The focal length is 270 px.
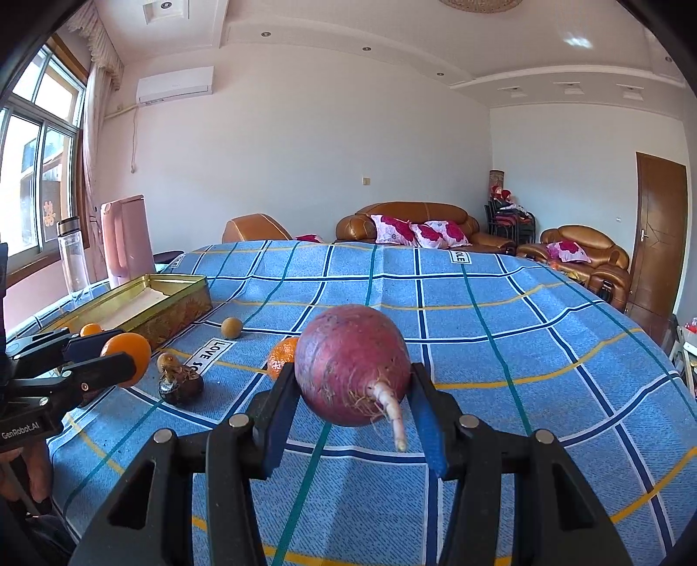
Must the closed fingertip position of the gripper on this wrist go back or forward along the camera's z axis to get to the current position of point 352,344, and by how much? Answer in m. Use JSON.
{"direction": "back", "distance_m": 0.035}

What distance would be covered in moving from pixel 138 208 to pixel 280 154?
2.294 metres

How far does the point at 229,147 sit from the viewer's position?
2.094 m

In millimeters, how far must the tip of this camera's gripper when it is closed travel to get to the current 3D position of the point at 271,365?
108

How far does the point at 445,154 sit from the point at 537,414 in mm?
3931

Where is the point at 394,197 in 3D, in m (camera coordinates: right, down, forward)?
(0.518, -1.249, 3.084)

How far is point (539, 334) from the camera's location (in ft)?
0.820

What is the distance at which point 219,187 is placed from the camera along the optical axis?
2.190m

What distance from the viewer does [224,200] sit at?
7.402ft

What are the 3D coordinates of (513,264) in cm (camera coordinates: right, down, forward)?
(28.5, -6.3, 40.7)

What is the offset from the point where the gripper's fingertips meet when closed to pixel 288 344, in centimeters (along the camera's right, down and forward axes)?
(-5.4, 0.1, 8.9)

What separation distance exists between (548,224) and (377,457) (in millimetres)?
4326

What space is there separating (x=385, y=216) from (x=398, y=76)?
6.684ft

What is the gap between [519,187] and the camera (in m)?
3.389

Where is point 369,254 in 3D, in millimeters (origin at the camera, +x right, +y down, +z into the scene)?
(31, -79, 464)

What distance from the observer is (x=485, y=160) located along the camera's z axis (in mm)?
3626

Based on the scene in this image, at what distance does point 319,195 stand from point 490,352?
274.4cm

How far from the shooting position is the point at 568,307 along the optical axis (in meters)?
0.249

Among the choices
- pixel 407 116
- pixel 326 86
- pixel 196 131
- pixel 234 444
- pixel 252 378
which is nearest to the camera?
pixel 234 444

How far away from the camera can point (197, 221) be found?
7.202 ft

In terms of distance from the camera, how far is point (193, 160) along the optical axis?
1.970 m

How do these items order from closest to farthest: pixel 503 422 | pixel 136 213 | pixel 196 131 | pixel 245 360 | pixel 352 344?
pixel 352 344, pixel 503 422, pixel 245 360, pixel 136 213, pixel 196 131

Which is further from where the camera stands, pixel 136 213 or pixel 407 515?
pixel 136 213

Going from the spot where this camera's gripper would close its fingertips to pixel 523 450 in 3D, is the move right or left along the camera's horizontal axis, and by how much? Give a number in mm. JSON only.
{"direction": "right", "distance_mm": 51}

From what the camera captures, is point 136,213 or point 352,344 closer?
point 352,344

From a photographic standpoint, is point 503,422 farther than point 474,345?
No

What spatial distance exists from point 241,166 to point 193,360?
2.559 meters
